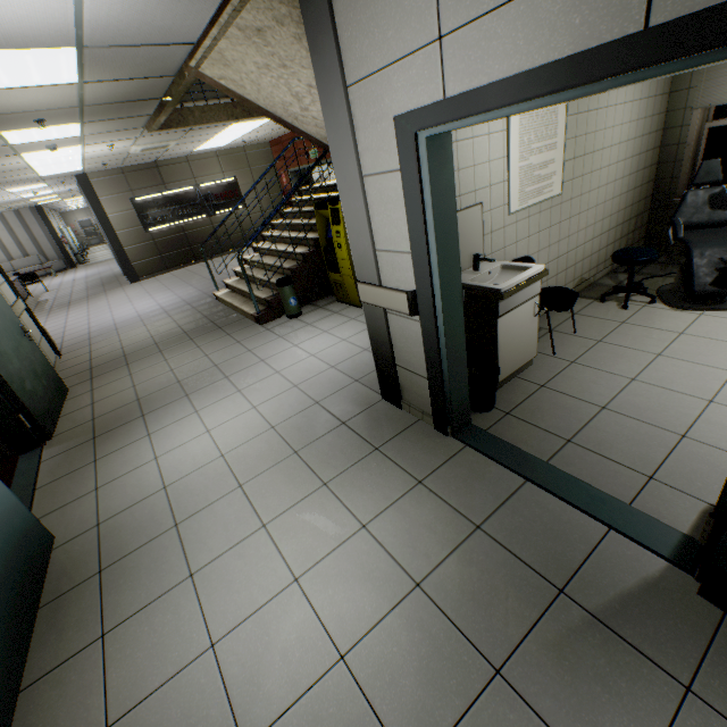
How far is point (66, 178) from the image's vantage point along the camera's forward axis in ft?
36.1

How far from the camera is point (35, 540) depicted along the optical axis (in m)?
2.52

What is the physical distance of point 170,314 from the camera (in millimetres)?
7805

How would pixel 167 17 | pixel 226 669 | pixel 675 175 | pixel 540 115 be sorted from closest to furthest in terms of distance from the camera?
1. pixel 226 669
2. pixel 167 17
3. pixel 540 115
4. pixel 675 175

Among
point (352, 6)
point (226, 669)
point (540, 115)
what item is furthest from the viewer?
point (540, 115)

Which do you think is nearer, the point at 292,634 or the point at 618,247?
the point at 292,634

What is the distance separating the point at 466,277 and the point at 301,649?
280cm

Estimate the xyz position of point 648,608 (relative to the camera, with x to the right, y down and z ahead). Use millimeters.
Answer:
(1310, 1127, 1674)

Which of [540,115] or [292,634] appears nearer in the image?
[292,634]

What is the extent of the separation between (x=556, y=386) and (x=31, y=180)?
43.8ft

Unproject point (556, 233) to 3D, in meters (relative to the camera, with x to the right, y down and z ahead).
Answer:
(2.16, -1.46, 4.08)

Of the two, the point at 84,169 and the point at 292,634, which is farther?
the point at 84,169

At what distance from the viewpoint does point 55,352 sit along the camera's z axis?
6.50 meters

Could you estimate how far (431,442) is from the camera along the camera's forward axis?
288 centimetres

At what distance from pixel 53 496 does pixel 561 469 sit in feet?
13.7

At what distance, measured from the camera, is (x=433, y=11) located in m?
1.59

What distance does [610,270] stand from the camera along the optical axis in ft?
16.8

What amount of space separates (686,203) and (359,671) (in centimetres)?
547

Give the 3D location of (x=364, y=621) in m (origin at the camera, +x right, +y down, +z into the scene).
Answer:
(0.00, 1.32, 1.86)

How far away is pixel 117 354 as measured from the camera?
6180 mm

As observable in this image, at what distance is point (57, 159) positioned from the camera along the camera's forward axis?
766cm

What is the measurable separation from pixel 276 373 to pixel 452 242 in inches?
113

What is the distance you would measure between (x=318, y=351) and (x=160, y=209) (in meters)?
10.6
